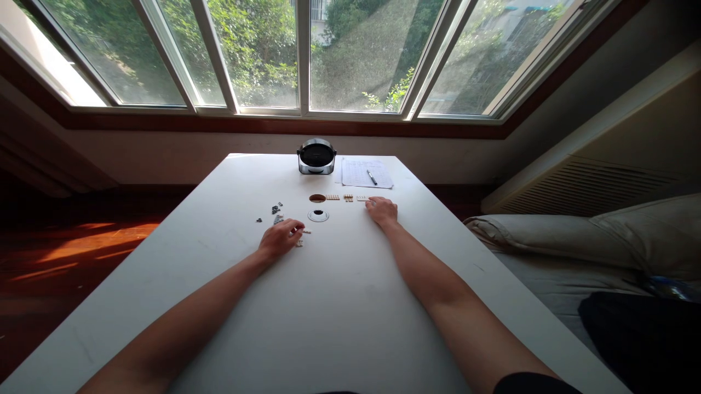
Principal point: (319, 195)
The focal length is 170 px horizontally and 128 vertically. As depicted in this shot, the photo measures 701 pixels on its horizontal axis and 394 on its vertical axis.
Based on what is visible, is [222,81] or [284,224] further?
[222,81]

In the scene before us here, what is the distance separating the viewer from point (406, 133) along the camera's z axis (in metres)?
1.476

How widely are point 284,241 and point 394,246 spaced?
10.64 inches

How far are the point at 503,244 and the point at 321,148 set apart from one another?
1.148 metres

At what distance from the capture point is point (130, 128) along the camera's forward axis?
138.5 centimetres

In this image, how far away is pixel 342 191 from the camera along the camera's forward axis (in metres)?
0.657

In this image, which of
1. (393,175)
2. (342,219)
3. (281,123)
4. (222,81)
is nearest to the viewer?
(342,219)

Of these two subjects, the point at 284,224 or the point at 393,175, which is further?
the point at 393,175

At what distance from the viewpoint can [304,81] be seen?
1.008 meters

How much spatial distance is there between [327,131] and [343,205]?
120.5 centimetres

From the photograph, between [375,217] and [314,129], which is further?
[314,129]

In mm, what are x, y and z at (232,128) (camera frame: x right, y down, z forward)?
(-720, -735, 1406)

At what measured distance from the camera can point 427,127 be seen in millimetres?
1350

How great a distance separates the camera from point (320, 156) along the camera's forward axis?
2.257 ft

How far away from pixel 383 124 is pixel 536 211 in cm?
171.4

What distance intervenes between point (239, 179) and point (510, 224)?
1.372 meters

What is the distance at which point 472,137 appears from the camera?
153.8 cm

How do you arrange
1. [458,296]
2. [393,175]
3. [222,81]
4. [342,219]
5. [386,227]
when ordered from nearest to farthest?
[458,296], [386,227], [342,219], [393,175], [222,81]

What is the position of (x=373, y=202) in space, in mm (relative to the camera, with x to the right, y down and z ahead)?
(171, 26, 552)

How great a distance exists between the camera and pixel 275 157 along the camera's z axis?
95.4cm

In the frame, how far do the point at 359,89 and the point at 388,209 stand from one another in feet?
3.544

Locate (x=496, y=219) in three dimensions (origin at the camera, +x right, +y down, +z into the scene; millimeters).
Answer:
(961, 173, 927)

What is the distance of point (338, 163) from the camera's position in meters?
0.854
